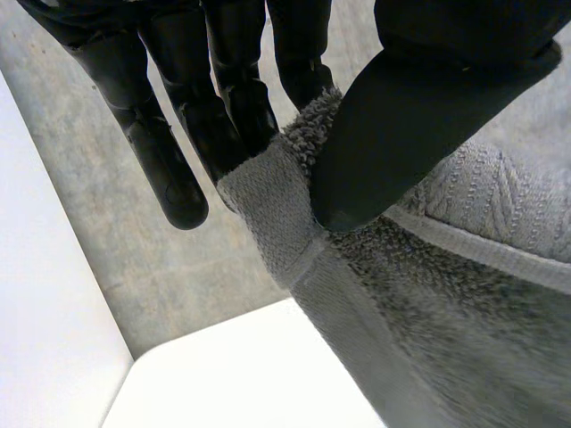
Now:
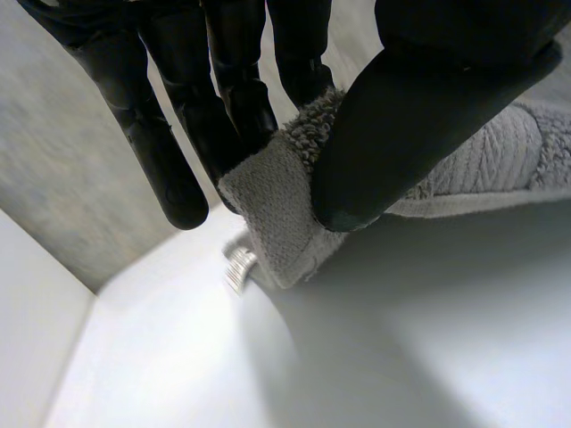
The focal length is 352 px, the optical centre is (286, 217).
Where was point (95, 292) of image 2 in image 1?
[135, 359]
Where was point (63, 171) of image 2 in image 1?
[147, 248]
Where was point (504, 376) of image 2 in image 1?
out of view
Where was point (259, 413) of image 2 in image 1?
out of view
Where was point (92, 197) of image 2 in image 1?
[161, 274]
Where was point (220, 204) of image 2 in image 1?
[264, 307]
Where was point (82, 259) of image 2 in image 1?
[134, 323]
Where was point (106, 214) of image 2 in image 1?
[167, 290]
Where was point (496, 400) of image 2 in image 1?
out of view
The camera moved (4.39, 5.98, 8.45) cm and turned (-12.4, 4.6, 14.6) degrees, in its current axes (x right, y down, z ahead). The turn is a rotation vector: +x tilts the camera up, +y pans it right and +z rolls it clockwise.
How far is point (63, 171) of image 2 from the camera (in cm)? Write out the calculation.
Same point in image 1: (147, 248)
Lens distortion: small
Without the rotation = (147, 248) rotated by (12.4, -4.6, -14.6) degrees = (118, 211)
Disparity in x = 118 - 63 = 55 px
Pixels from centre = 118 - 286 = -168 px
Depth = (focal length * move right - pixels from centre * move ahead) / disparity = (352 * 4.39 - (-168) * 8.45) / 55 = (1545.28 - (-1419.6)) / 55 = 2964.88 / 55 = 53.9 cm
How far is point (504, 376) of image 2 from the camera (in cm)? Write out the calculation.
Same point in image 1: out of view, so can't triangulate
Depth ≈ 16.9 cm
